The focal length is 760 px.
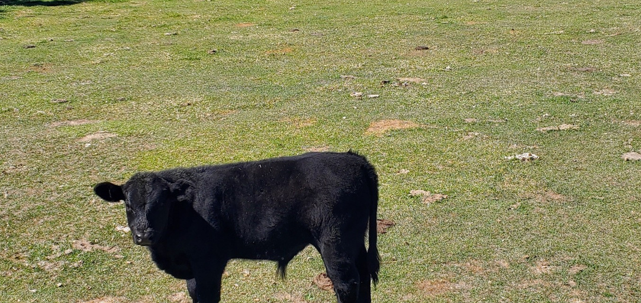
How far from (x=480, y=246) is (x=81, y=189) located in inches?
182

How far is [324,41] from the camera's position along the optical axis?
61.3 feet

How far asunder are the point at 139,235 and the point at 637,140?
758 centimetres

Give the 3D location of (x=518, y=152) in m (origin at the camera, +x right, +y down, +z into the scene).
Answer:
(2.54, 0.01, 10.07)

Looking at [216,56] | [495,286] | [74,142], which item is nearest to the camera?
[495,286]

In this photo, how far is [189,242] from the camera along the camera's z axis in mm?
5546

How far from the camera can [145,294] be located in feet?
21.4

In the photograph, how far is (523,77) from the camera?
46.9 ft

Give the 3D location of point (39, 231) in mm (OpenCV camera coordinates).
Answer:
(-2892, 824, 7754)

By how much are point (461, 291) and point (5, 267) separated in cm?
412

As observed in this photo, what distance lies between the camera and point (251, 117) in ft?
39.4

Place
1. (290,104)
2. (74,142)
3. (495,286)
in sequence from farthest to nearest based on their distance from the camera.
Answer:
(290,104) > (74,142) > (495,286)

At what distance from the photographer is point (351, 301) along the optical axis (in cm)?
563

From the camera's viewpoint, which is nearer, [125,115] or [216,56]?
[125,115]

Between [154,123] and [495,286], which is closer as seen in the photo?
[495,286]

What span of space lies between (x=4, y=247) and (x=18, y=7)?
71.5 ft

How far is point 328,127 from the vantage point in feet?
37.0

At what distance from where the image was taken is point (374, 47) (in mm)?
17647

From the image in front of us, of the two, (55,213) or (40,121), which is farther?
(40,121)

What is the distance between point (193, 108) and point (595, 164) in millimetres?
6367

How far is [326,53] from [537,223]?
32.7 ft

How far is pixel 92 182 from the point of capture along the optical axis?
9.11m

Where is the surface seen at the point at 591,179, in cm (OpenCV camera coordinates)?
(311, 32, 904)
